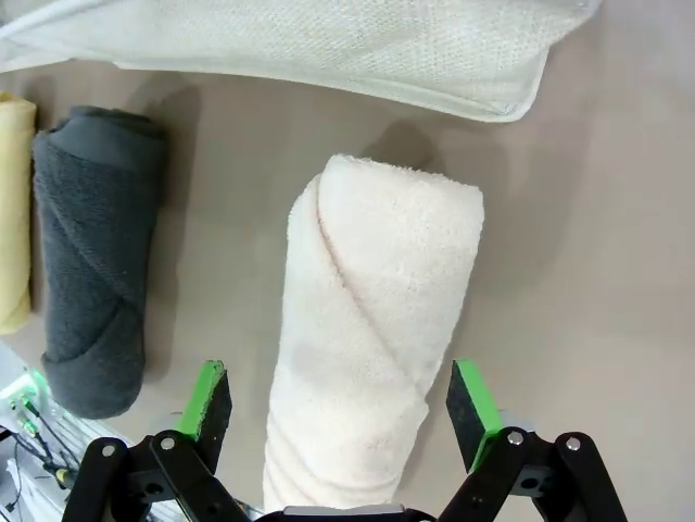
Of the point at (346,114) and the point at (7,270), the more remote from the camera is the point at (7,270).
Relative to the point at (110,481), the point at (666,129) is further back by 83 millimetres.
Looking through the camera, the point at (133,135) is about 186 millimetres away.
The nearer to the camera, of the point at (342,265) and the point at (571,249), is the point at (342,265).
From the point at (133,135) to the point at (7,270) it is 213 millimetres.
